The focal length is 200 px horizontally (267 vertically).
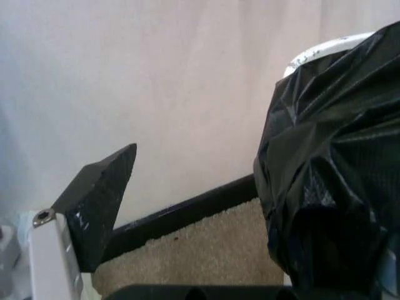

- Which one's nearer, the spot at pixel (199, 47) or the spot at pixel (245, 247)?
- The spot at pixel (199, 47)
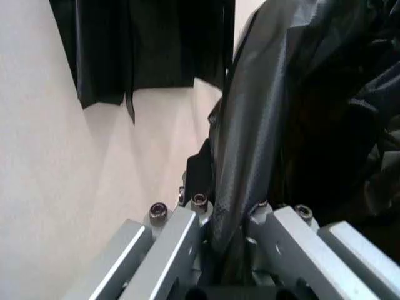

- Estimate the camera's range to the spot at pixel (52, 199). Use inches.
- 13.2in
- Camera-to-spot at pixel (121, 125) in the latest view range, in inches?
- 14.4in
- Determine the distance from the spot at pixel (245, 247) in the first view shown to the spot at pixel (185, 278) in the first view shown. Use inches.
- 5.0in
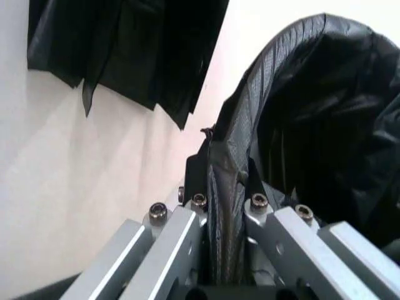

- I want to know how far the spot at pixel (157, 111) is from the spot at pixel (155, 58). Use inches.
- 4.3in
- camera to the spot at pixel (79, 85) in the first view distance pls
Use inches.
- 11.3in
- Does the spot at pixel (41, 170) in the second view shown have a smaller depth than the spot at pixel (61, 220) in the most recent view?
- Yes
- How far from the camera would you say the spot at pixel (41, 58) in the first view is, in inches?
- 10.4in
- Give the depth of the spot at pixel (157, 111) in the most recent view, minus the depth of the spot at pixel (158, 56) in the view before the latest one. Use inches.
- 4.3in
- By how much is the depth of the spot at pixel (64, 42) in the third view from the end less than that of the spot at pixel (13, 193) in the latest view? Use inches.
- 2.4in
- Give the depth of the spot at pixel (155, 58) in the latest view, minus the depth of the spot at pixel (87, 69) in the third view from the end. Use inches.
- 3.1in
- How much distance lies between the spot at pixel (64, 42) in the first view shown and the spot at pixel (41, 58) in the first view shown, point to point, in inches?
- 1.4in
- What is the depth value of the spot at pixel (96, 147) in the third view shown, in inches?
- 15.3in
